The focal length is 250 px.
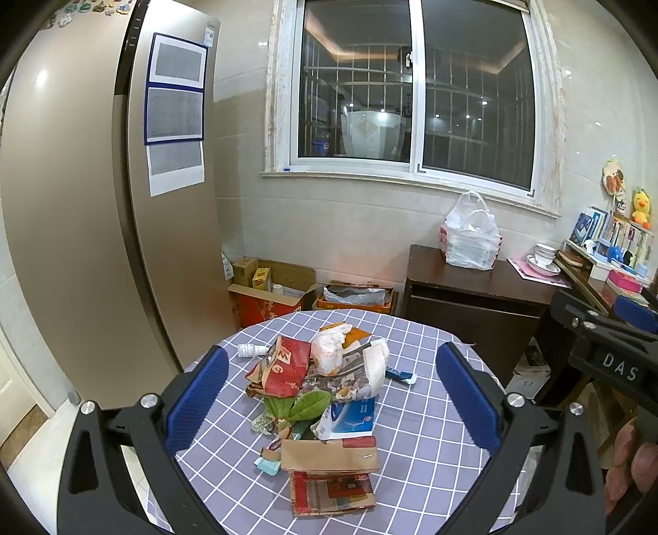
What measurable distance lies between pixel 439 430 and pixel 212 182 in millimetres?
1152

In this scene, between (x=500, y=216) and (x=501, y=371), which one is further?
(x=500, y=216)

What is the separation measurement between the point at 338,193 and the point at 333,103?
54.6cm

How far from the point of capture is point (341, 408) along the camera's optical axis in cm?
32.8

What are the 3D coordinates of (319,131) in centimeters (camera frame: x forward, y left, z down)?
(127.2, 6.6, -81.6)

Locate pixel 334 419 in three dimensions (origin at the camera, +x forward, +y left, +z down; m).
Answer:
(0.308, -0.006, 0.197)

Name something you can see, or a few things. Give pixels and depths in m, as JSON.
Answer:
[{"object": "crumpled red wrapper", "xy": [286, 366], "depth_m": 0.341}, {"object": "small white bottle", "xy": [251, 350], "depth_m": 0.413}, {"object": "wadded white plastic bag", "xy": [327, 350], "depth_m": 0.321}, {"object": "round table", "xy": [420, 445], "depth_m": 0.275}, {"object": "glossy blue-and-white packet", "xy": [350, 418], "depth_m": 0.311}]

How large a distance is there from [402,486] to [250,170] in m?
1.506

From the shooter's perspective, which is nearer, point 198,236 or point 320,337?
point 320,337

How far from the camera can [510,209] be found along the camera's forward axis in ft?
3.198

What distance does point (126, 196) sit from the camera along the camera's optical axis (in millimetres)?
592

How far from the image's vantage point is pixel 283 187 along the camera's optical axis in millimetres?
1307

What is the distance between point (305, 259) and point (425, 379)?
1141mm

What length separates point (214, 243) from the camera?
3.526 ft

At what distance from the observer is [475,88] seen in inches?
33.66

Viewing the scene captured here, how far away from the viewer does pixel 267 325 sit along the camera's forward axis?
0.511 metres

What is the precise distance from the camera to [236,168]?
1.342 metres

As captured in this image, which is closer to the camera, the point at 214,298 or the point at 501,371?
the point at 501,371
